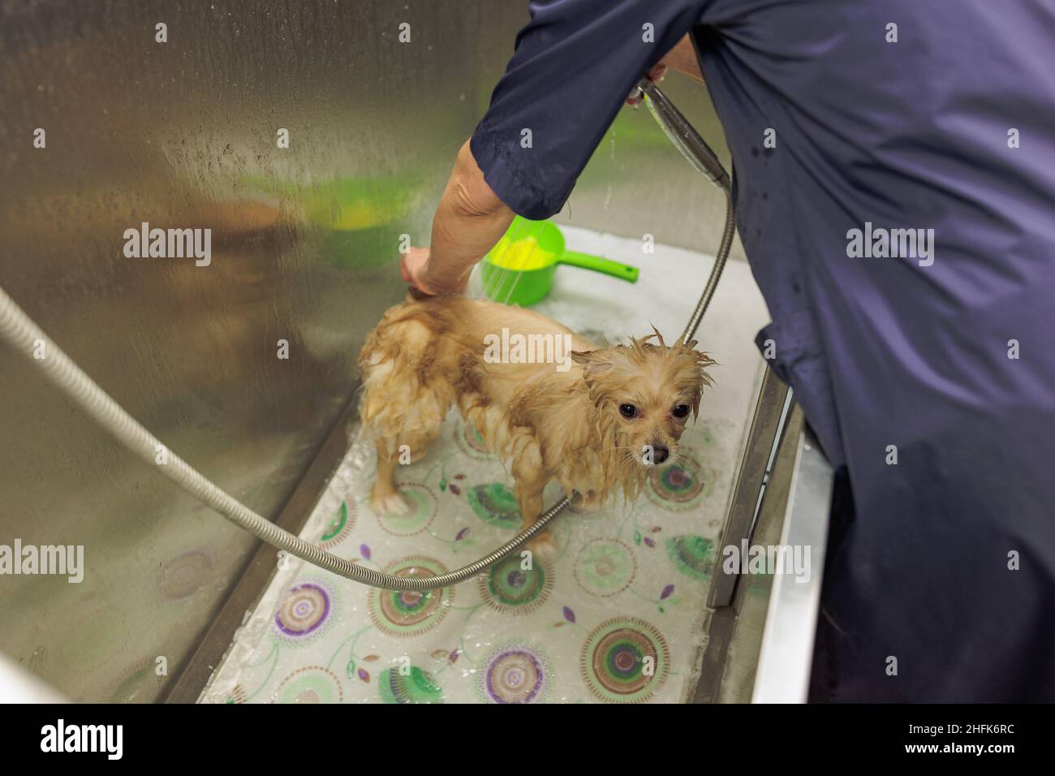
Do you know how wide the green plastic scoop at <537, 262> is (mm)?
128 mm
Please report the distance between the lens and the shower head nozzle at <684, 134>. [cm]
136.9 cm
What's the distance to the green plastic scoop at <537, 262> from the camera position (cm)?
182.7 cm
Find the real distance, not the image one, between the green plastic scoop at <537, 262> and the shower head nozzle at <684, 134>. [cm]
50.1 cm
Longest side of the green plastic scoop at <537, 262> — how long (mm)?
255 mm
